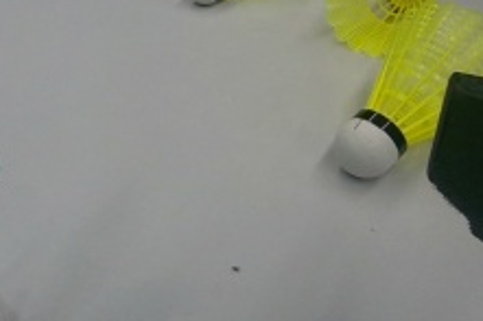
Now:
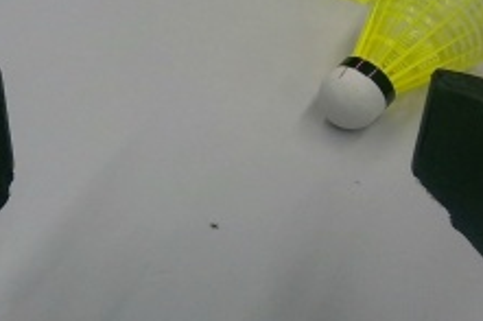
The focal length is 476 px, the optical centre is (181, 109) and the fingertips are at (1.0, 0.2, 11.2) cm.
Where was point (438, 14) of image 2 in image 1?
[446, 71]
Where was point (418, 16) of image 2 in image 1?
[427, 73]
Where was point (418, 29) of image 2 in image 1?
[428, 85]
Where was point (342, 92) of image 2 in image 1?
[356, 143]
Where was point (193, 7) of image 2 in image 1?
[211, 57]
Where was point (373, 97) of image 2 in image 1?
[386, 148]
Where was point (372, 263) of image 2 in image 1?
[390, 308]
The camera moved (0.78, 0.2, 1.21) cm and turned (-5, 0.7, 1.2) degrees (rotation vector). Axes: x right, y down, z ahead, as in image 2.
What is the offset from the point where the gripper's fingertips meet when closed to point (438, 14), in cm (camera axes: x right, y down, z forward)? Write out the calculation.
Same point in image 1: (446, 71)
Lens distortion: small
Without the rotation = (446, 71) rotated by (5, -0.7, -1.2) degrees = (440, 24)
Disparity in y = 24 - 14 = 10 px
Pixels from centre = 24 - 109 = -85 px
Depth = (focal length * move down - pixels from centre * move ahead) / disparity = (476 * 0.2 - (-85) * 1.21) / 10 = (95.2 - (-102.85)) / 10 = 198.05 / 10 = 19.8 cm
Right of the camera = (x - centre x) * depth / focal length = (438 - 181) * 19.8 / 476 = 10.7 cm
Down from the camera = (y - centre y) * depth / focal length = (14 - 109) * 19.8 / 476 = -4.0 cm
From the fingertips = (right, down, depth) - fingertips = (10.7, -4.0, 19.8) - (1.0, 0.2, 11.2) = (9.7, -4.2, 8.6) cm
Is that point where the fingertips would close? no
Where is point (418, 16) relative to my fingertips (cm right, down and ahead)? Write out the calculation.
Same point in image 1: (427, 73)
Lens distortion: small
Without the rotation = (427, 73) rotated by (5, -0.7, -1.2) degrees = (421, 26)
Disparity in y = 26 - 16 = 10 px
Pixels from centre = 26 - 109 = -83 px
Depth = (focal length * move down - pixels from centre * move ahead) / disparity = (476 * 0.2 - (-83) * 1.21) / 10 = (95.2 - (-100.43)) / 10 = 195.63 / 10 = 19.6 cm
Right of the camera = (x - centre x) * depth / focal length = (418 - 181) * 19.6 / 476 = 9.8 cm
Down from the camera = (y - centre y) * depth / focal length = (16 - 109) * 19.6 / 476 = -3.8 cm
From the fingertips = (right, down, depth) - fingertips = (9.8, -3.8, 19.6) - (1.0, 0.2, 11.2) = (8.8, -4.0, 8.4) cm
Is that point where the fingertips would close? no
